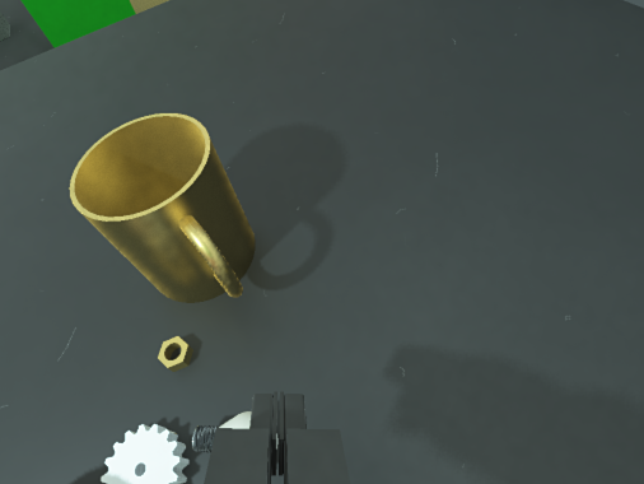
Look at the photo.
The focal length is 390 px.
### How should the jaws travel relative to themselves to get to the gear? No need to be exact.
Approximately 85 millimetres left, 73 millimetres down and 44 millimetres forward.

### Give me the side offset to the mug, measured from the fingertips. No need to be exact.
Around 71 millimetres left.

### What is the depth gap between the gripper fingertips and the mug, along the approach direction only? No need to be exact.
76 millimetres along the approach axis.

